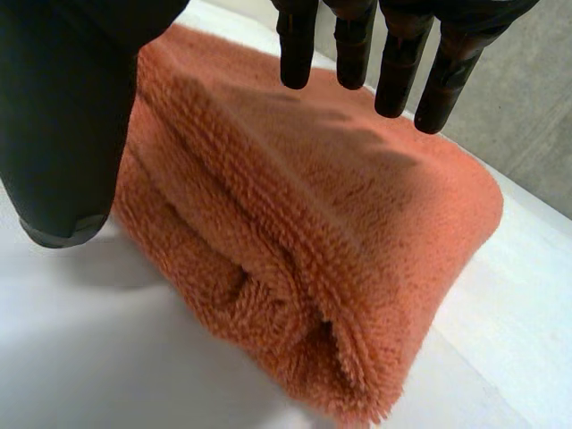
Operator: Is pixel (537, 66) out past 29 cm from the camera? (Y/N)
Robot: Y
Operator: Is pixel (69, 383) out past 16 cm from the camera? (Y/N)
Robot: N
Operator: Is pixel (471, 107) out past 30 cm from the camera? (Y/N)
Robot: Y
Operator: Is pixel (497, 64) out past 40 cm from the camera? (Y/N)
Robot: Y
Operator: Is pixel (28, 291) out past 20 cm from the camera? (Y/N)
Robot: N
